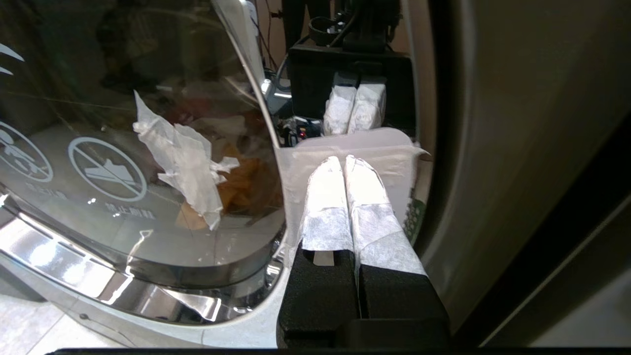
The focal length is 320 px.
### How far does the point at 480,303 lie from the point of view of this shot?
9.0 inches

